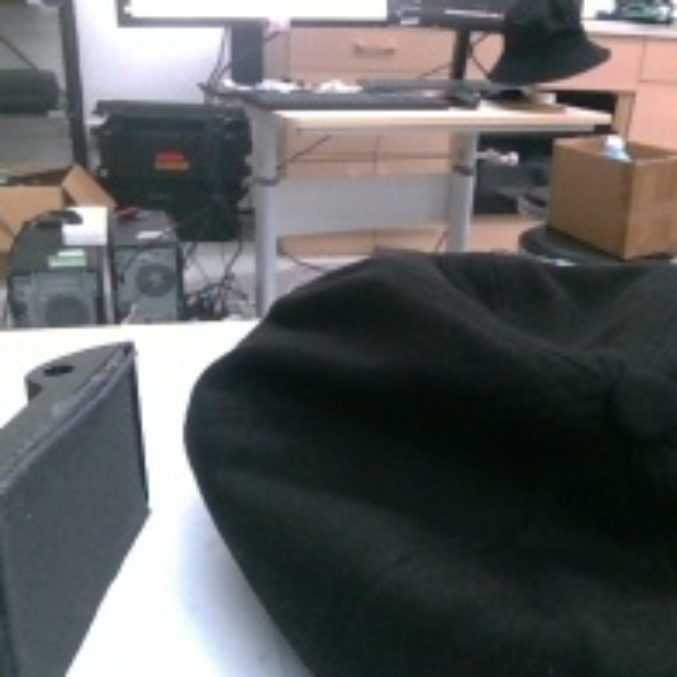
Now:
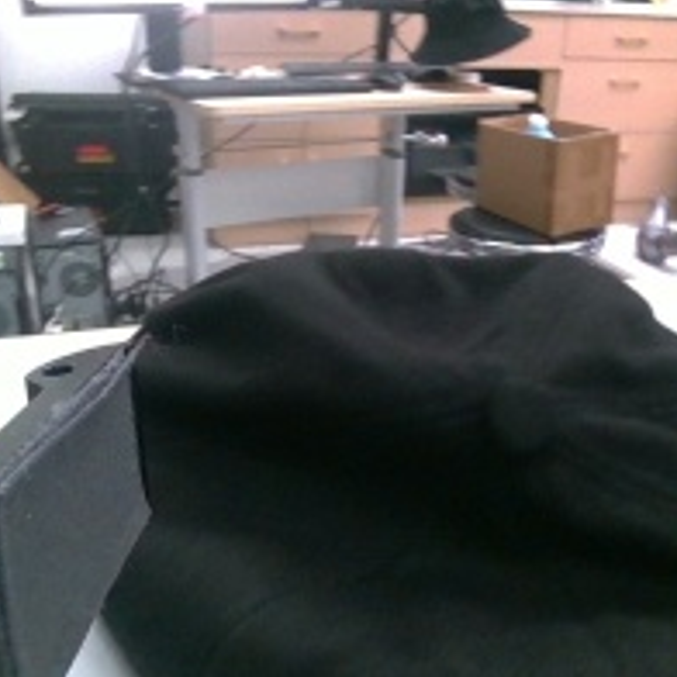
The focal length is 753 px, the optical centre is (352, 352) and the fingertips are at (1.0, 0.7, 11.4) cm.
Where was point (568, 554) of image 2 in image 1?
out of view
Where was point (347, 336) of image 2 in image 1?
[476, 327]
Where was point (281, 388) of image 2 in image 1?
[415, 371]
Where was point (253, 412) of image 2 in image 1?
[386, 392]
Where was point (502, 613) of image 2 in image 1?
[621, 584]
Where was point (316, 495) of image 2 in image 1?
[440, 471]
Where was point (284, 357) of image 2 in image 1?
[418, 343]
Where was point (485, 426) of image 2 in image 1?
[609, 413]
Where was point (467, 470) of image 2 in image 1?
[589, 454]
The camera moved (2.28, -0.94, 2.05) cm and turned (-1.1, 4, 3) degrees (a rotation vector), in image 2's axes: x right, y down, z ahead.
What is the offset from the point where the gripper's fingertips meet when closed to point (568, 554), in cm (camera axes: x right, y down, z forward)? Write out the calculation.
Match in image 1: out of view, so can't triangulate
Estimated depth: about 18.8 cm
Right of the camera = (x - centre x) * depth / focal length = (568 - 352) * 18.8 / 753 = 5.4 cm
Down from the camera = (y - centre y) * depth / focal length = (554 - 352) * 18.8 / 753 = 5.0 cm
Offset = (right, down, depth) - fingertips = (5.4, 5.0, 18.8) - (1.0, 0.7, 11.4) = (4.4, 4.3, 7.4) cm
Between the fingers? no
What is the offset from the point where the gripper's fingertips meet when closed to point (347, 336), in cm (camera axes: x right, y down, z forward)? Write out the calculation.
Match in image 1: (476, 327)
Lens distortion: small
Corrected for the turn = (476, 327) rotated by (1.1, -4, -3) degrees = (421, 308)
Parallax in x = 421 - 347 = 74 px
Pixels from centre = 421 - 352 = 69 px
Depth = (focal length * move right - pixels from centre * move ahead) / parallax = (753 * 2.28 - 69 * 2.05) / 74 = (1716.84 - 141.45) / 74 = 1575.39 / 74 = 21.3 cm
Right of the camera = (x - centre x) * depth / focal length = (347 - 352) * 21.3 / 753 = -0.1 cm
Down from the camera = (y - centre y) * depth / focal length = (336 - 352) * 21.3 / 753 = -0.5 cm
Offset = (right, down, depth) - fingertips = (-0.1, -0.5, 21.3) - (1.0, 0.7, 11.4) = (-1.1, -1.2, 9.9) cm
Between the fingers? no
